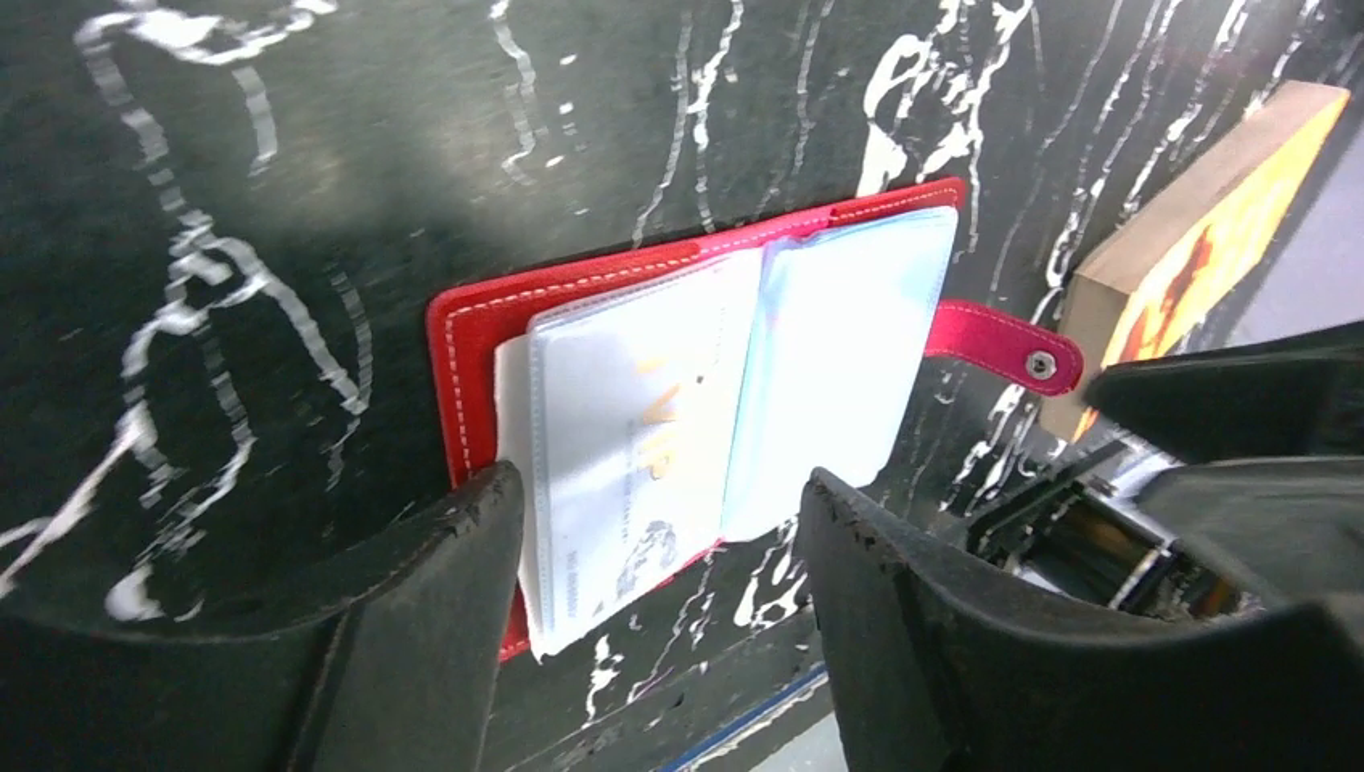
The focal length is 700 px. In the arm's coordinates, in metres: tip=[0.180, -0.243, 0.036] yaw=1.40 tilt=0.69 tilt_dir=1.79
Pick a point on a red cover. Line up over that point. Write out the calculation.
Red cover: pixel (480, 312)
Spot straight below the gripper: (626, 445)
Offset right in the image ≈ -0.025 m
Offset up in the image ≈ 0.038 m
Image right, in the arm's axes = (cos(yaw), sin(yaw)) = (cos(1.40), sin(1.40)) = (0.170, 0.985)
Image up, in the arm's axes = (-sin(yaw), cos(yaw)) = (-0.985, 0.170)
Move = offset right × image right + offset up × image up = -0.025 × (0.170, 0.985) + 0.038 × (-0.985, 0.170) = (-0.042, -0.018) m
New position = tip + move = (0.180, -0.243) + (-0.042, -0.018) = (0.138, -0.261) m
Length of the move = √((-0.042)² + (-0.018)²) = 0.046 m
Lined up before the move (within 0.02 m)? 0.046 ≥ 0.02, so no
